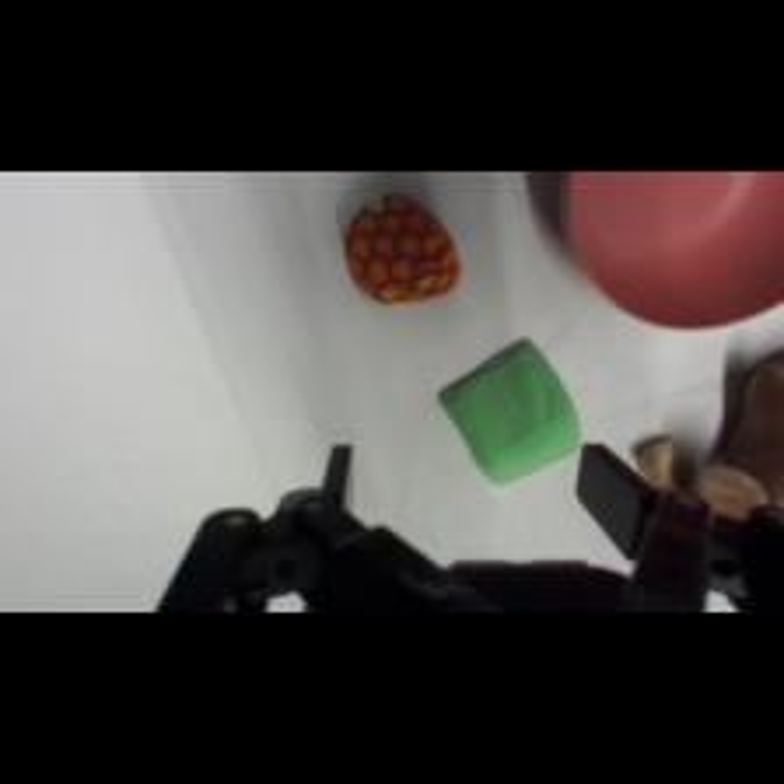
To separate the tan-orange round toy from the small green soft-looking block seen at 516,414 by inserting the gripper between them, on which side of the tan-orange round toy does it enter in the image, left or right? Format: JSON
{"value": "right"}

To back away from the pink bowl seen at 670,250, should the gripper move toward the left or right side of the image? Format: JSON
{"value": "left"}

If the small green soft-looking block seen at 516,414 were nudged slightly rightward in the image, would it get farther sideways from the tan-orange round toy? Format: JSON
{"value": "yes"}

